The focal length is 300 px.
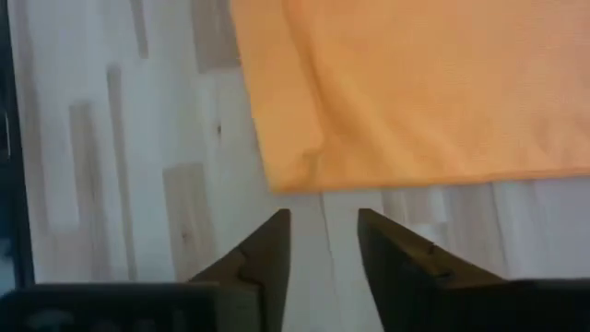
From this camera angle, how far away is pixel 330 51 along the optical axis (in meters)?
0.234

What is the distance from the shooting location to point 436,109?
0.723 feet

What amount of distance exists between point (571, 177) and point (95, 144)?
37.6 centimetres

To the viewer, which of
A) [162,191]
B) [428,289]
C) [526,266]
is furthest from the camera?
[162,191]

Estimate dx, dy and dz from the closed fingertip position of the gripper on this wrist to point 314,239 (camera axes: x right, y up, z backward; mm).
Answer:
(4, -37, -123)

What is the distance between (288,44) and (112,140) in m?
0.175

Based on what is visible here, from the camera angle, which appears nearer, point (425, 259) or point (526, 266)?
point (425, 259)

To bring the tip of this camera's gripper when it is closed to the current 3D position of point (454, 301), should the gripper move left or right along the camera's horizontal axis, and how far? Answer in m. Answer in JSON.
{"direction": "right", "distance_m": 0.018}

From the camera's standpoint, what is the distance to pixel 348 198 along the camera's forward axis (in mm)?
229

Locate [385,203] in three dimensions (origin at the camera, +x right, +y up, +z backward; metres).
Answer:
(0.068, -0.027, -0.224)

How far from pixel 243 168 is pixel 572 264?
244 millimetres

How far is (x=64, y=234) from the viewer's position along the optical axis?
0.268 m

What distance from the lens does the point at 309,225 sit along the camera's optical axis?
23.3 cm

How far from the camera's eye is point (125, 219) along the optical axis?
25.8 centimetres

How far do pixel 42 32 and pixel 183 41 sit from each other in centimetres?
14.4

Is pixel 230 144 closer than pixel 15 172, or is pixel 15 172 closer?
pixel 230 144

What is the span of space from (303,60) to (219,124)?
3.37 inches

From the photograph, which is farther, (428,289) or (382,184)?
(382,184)

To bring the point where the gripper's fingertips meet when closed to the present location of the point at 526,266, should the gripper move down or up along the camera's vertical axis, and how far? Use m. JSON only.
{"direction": "down", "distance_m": 0.051}

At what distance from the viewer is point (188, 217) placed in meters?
0.249

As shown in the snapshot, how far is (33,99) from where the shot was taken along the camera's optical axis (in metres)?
0.277

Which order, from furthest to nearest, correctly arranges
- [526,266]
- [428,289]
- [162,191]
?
[162,191] → [526,266] → [428,289]

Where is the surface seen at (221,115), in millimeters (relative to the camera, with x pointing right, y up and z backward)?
(-61, 43, -246)

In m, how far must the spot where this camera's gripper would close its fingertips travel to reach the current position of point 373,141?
0.133

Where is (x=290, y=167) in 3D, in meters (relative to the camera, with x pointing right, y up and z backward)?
(-0.004, 0.000, -0.236)

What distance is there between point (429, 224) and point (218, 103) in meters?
0.190

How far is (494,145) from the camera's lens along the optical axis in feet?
0.700
